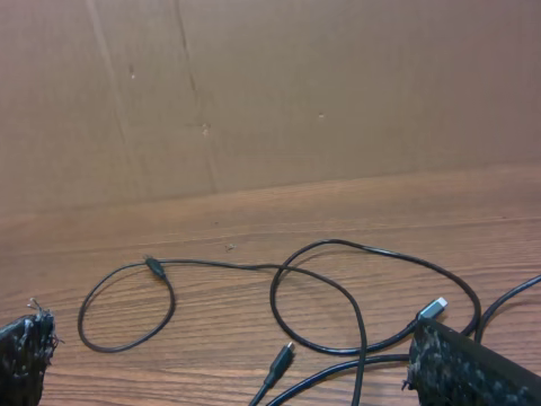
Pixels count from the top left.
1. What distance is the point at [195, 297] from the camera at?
400 mm
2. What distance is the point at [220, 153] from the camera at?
624 mm
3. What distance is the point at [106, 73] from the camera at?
581 mm
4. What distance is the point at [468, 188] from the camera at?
537 mm
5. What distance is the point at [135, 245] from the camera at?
524 mm
